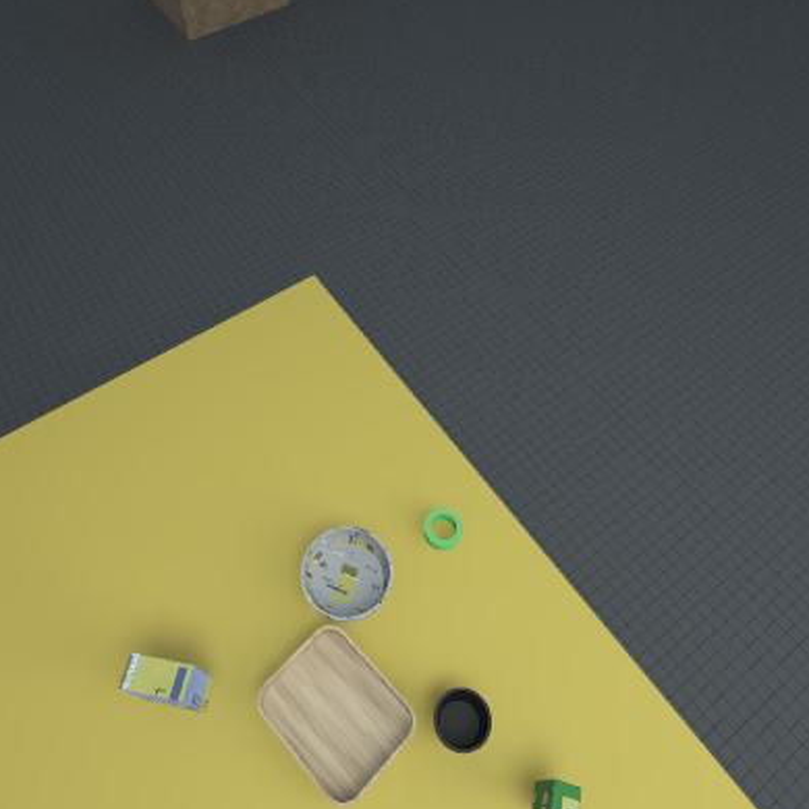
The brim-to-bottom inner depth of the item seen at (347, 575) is 3 centimetres.
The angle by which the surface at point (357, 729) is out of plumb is 90 degrees.
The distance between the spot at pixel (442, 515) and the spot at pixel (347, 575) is 14 centimetres.
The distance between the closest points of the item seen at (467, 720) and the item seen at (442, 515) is 16 centimetres.
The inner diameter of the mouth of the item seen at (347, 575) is 10 centimetres.
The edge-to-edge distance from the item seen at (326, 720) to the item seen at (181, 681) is 6 centimetres.
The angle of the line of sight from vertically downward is 29 degrees.
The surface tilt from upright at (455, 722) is 90 degrees.
